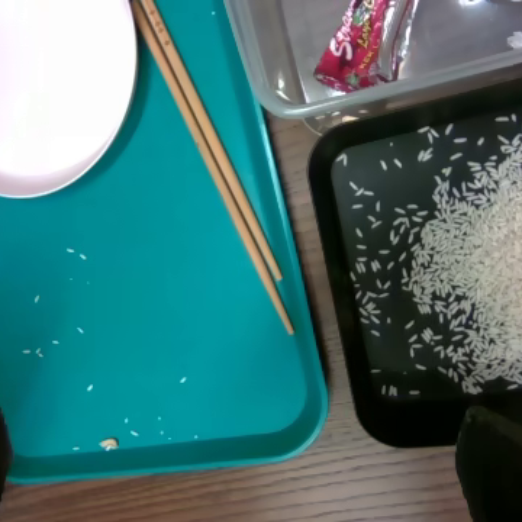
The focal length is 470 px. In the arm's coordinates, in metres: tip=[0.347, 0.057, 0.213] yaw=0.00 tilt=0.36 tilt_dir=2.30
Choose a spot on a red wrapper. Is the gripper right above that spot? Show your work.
Red wrapper: at (360, 42)
Where the gripper would land: (313, 260)
Gap right in the image ≈ 0.023 m
Gap up in the image ≈ 0.126 m
Image right, in the arm's axes = (cos(yaw), sin(yaw)) = (cos(0.00), sin(0.00)) = (1.000, 0.000)
Image up, in the arm's axes = (-sin(yaw), cos(yaw)) = (0.000, 1.000)
Move = gap right × image right + gap up × image up = 0.023 × (1.000, 0.000) + 0.126 × (0.000, 1.000) = (0.023, 0.126) m
Goal = tip + move = (0.347, 0.057) + (0.023, 0.126) = (0.370, 0.183) m
Length of the move = √(0.023² + 0.126²) = 0.128 m
Lined up (within 0.02 m)? 0.128 ≥ 0.02, so no
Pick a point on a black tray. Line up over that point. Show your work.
Black tray: at (342, 290)
Where the gripper would land: (313, 260)
Gap right in the image ≈ 0.019 m
Gap up in the image ≈ -0.019 m
Image right, in the arm's axes = (cos(yaw), sin(yaw)) = (cos(0.00), sin(0.00)) = (1.000, 0.000)
Image up, in the arm's axes = (-sin(yaw), cos(yaw)) = (0.000, 1.000)
Move = gap right × image right + gap up × image up = 0.019 × (1.000, 0.000) + (-0.019) × (0.000, 1.000) = (0.019, -0.019) m
Goal = tip + move = (0.347, 0.057) + (0.019, -0.019) = (0.366, 0.038) m
Length of the move = √(0.019² + (-0.019)²) = 0.027 m
Already lined up (within 0.02 m)? 0.027 ≥ 0.02, so no
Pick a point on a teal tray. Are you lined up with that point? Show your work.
Teal tray: at (192, 379)
Where the gripper would land: (313, 260)
Gap right in the image ≈ -0.083 m
Gap up in the image ≈ -0.091 m
Image right, in the arm's axes = (cos(yaw), sin(yaw)) = (cos(0.00), sin(0.00)) = (1.000, 0.000)
Image up, in the arm's axes = (-sin(yaw), cos(yaw)) = (0.000, 1.000)
Move = gap right × image right + gap up × image up = -0.083 × (1.000, 0.000) + (-0.091) × (0.000, 1.000) = (-0.083, -0.091) m
Goal = tip + move = (0.347, 0.057) + (-0.083, -0.091) = (0.264, -0.034) m
Length of the move = √((-0.083)² + (-0.091)²) = 0.123 m
Lined up (within 0.02 m)? 0.123 ≥ 0.02, so no
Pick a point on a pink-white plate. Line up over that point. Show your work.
Pink-white plate: at (19, 87)
Where the gripper would land: (313, 260)
Gap right in the image ≈ -0.213 m
Gap up in the image ≈ 0.115 m
Image right, in the arm's axes = (cos(yaw), sin(yaw)) = (cos(0.00), sin(0.00)) = (1.000, 0.000)
Image up, in the arm's axes = (-sin(yaw), cos(yaw)) = (0.000, 1.000)
Move = gap right × image right + gap up × image up = -0.213 × (1.000, 0.000) + 0.115 × (0.000, 1.000) = (-0.213, 0.115) m
Goal = tip + move = (0.347, 0.057) + (-0.213, 0.115) = (0.134, 0.172) m
Length of the move = √((-0.213)² + 0.115²) = 0.242 m
Already lined up (within 0.02 m)? 0.242 ≥ 0.02, so no
